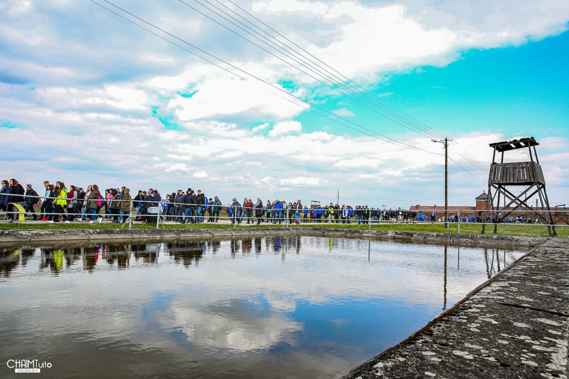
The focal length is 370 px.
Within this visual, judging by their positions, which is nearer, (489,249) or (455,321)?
(455,321)

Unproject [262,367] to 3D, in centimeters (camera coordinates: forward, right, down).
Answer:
(246, -15, 120)

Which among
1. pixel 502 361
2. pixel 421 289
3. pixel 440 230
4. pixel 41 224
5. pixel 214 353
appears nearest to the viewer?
pixel 502 361

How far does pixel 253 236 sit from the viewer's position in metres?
15.3

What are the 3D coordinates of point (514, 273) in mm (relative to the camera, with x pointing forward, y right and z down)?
(4738, 2988, 1086)

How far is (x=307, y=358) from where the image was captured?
2629 mm

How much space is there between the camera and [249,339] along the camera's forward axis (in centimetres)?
296

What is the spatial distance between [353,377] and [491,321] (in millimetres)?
1470

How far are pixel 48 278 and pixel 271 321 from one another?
12.0 ft

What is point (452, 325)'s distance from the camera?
8.46ft

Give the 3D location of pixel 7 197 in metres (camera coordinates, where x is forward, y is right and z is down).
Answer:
(13.25, -10.04, 0.30)

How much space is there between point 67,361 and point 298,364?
1.57m

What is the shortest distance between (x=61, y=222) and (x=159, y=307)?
12.7 metres

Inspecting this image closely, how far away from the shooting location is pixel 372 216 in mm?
37688

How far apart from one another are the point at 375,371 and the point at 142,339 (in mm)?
1928

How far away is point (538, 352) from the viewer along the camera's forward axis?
2.04 m

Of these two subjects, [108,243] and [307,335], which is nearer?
[307,335]

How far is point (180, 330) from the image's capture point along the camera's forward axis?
3.12 metres

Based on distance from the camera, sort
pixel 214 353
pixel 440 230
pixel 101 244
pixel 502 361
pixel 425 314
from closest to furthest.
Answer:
1. pixel 502 361
2. pixel 214 353
3. pixel 425 314
4. pixel 101 244
5. pixel 440 230

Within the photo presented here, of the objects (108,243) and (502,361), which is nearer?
(502,361)

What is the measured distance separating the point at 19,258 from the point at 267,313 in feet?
19.1

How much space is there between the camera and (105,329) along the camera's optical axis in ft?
10.2

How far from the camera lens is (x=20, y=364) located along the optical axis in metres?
2.44
